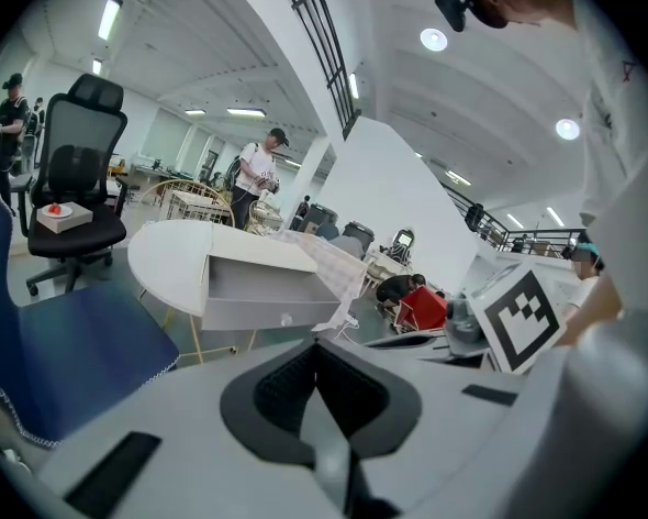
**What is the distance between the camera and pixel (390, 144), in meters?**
3.333 meters

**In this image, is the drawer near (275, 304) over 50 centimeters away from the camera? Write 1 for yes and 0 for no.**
0

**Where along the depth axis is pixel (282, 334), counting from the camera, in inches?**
45.1 inches

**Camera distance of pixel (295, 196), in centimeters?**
311.4 centimeters

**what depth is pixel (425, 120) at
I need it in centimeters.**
443.3 centimeters

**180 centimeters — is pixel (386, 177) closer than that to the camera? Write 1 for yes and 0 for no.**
0

